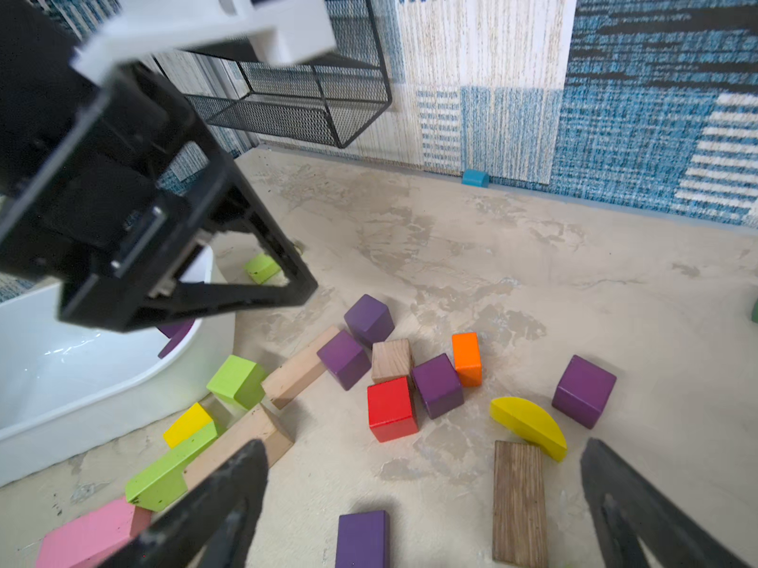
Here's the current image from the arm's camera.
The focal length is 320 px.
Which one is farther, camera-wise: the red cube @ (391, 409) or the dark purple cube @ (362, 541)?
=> red cube
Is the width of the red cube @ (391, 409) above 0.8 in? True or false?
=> True
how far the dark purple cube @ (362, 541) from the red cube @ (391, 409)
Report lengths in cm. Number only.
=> 7.1
